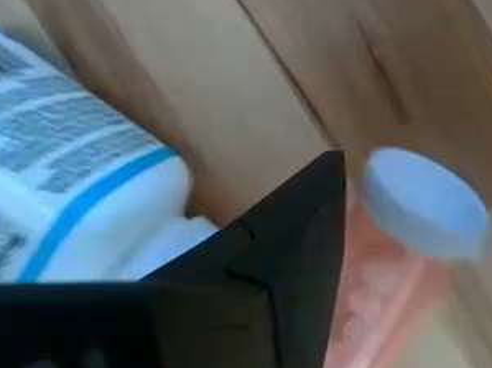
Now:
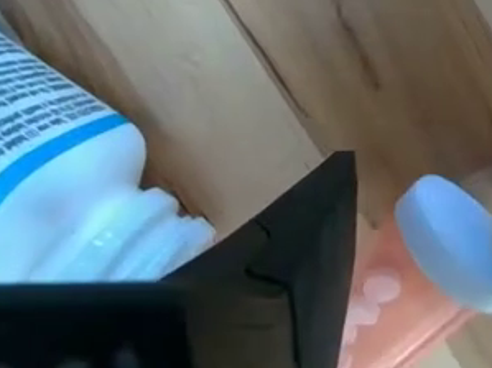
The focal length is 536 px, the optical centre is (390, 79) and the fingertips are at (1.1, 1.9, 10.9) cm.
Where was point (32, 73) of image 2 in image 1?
[91, 109]
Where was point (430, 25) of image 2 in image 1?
[453, 59]
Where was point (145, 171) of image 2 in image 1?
[190, 200]
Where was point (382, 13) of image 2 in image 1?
[409, 49]
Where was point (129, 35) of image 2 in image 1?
[171, 67]
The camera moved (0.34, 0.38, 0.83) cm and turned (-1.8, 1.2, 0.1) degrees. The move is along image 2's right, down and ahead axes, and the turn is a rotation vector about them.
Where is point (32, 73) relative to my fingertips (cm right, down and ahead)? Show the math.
In image 1: (91, 109)
Lens distortion: small
Corrected for the turn = (91, 109) rotated by (1.8, -1.2, -0.1) degrees = (77, 93)
Shift in x = 77 - 32 = 45 px
Pixels from centre = 77 - 390 = -313 px
Depth = (focal length * move right - pixels from centre * move ahead) / shift = (536 * 0.34 - (-313) * 0.83) / 45 = (182.24 - (-259.79)) / 45 = 442.03 / 45 = 9.8 cm
Right of the camera = (x - centre x) * depth / focal length = (32 - 390) * 9.8 / 536 = -6.5 cm
Down from the camera = (y - centre y) * depth / focal length = (73 - 79) * 9.8 / 536 = -0.1 cm
From the fingertips = (right, down, depth) - fingertips = (-6.5, -0.1, 9.8) - (1.1, 1.9, 10.9) = (-7.6, -2.0, -1.1) cm
Would closing now pinch that exact spot? no
